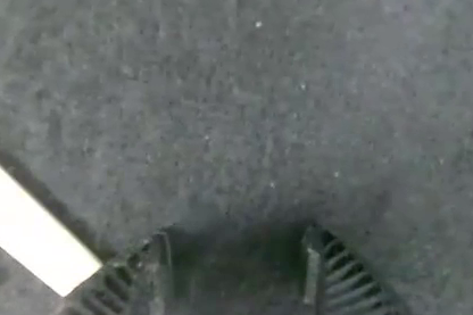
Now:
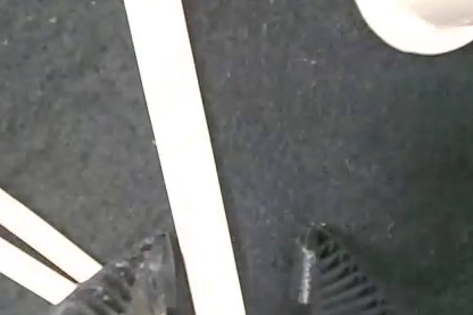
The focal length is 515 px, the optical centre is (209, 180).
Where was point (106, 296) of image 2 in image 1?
on the gripper
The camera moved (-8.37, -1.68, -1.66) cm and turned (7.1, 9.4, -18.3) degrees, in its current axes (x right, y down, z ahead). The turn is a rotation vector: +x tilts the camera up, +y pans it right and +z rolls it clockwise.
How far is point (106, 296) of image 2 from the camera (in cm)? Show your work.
Same point in image 1: it moves with the camera, so can't triangulate
Depth ~ 10.1 cm
